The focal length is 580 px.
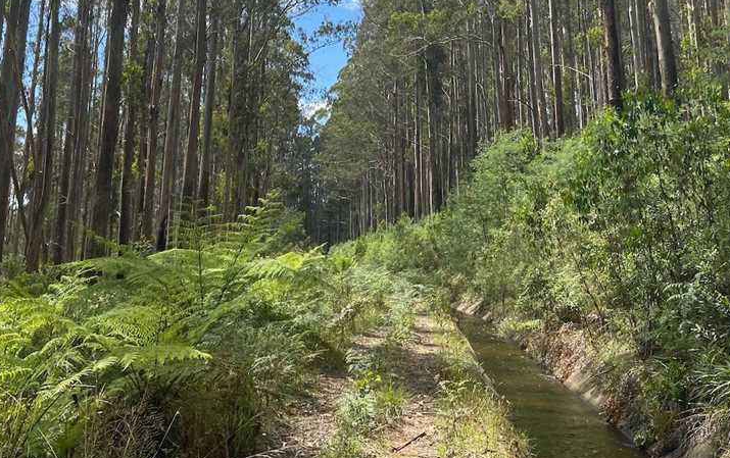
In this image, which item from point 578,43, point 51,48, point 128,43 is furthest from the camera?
point 578,43

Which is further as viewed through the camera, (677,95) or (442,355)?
(442,355)

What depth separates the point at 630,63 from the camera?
3758cm

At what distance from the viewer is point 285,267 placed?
4.43m

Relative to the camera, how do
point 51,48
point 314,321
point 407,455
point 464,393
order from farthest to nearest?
1. point 51,48
2. point 314,321
3. point 464,393
4. point 407,455

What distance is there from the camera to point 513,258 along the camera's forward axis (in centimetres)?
1272

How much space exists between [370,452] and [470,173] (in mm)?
19668

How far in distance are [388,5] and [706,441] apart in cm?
3218

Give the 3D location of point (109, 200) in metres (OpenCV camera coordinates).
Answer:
(-5.28, -0.59, 12.18)

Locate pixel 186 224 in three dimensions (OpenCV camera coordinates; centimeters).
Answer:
(-150, -3, 493)

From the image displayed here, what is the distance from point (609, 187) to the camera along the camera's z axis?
683cm

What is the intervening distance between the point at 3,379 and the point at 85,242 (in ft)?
58.4

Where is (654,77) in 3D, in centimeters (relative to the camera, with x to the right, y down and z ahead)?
(1419, -744, 2788)

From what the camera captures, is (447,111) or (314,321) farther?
(447,111)

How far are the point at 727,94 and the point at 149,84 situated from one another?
2207 centimetres

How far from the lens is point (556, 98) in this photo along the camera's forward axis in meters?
20.2

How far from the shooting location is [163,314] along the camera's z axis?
148 inches

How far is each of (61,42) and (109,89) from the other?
17.4m

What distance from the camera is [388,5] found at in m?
33.5

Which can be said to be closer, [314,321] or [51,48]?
[314,321]

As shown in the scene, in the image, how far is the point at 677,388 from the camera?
18.0 feet

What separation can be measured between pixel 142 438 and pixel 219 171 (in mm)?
36446

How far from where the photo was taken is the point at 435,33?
2701 centimetres
